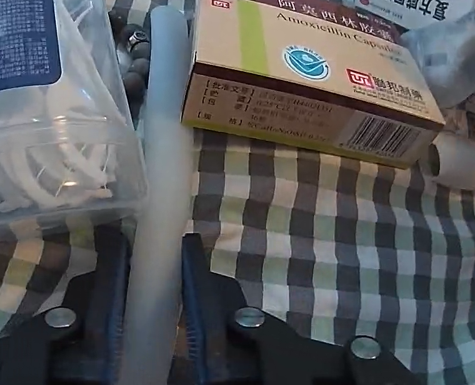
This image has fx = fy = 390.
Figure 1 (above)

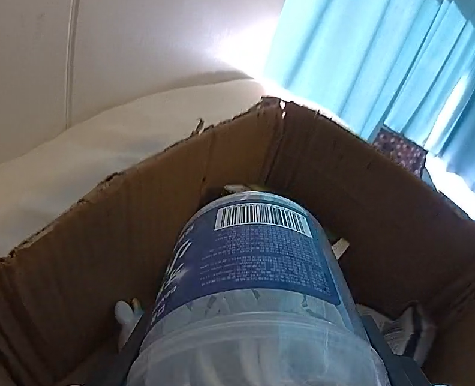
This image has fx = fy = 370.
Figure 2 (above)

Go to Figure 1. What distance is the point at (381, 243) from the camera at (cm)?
The point at (381, 243) sits about 14.5 cm away.
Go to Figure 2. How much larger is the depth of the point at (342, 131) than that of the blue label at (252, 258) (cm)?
Roughly 16.7 cm.
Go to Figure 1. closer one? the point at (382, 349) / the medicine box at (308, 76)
That would be the point at (382, 349).
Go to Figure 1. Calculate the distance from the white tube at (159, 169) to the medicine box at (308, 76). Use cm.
I'd say 5.9 cm.
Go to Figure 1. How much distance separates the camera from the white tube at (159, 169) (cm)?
12.3 cm, roughly.
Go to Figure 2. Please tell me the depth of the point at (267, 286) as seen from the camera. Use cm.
It's 8.1 cm away.
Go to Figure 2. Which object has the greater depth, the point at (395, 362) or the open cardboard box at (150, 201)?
It's the open cardboard box at (150, 201).
